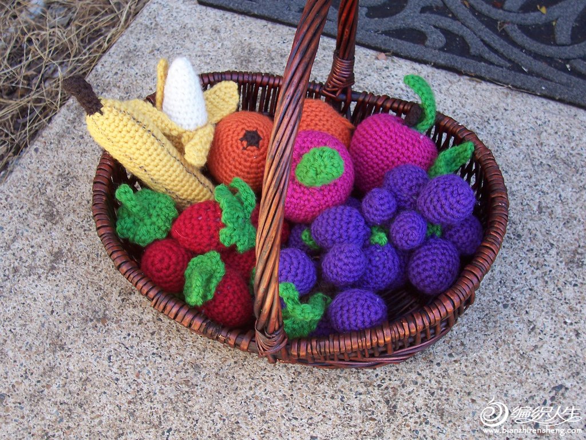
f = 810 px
(1) Please tell me how long the red crocheted strawberry seen at (218,221) is. Measure in cm. Roughly is fine. Just the number.
Solution: 7
(2) How far away from the viewer does the magenta crocheted fruit seen at (317,176) sit (cm)? Roughly is fine. Just the number.
Solution: 68
(3) What width must the gripper clear to close on the purple crocheted grape seen at (434,266) (cm)? Roughly is fine. Just the number.
Solution: 4
(4) Grasp planning: width of the pink crocheted apple seen at (393,141) (cm)? Roughly is fine. Just the number.
Solution: 7
(5) How wide is the red crocheted strawberry seen at (218,221) where the fingers would close on it (cm)? Roughly is fine. Just the number.
Solution: 5
(6) So how long's the pink crocheted apple seen at (393,141) (cm)? Roughly is fine. Just the number.
Solution: 11
(7) Tell me how far it is between the pink crocheted apple seen at (393,141) and the red crocheted strawberry seen at (218,221). Measure in cm. Roughly is fine. Just the number.
Solution: 18
